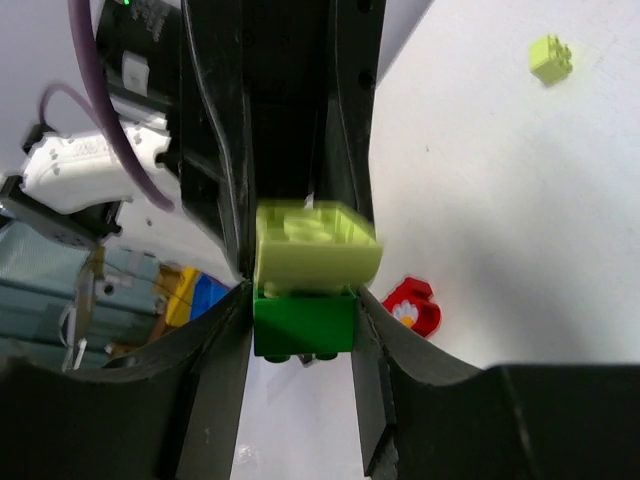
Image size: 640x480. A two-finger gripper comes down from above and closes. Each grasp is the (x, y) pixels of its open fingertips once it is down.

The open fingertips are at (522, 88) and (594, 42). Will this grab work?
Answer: Yes

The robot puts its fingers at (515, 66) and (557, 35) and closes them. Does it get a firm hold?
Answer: No

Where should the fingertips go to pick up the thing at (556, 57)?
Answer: [[522, 81], [595, 48]]

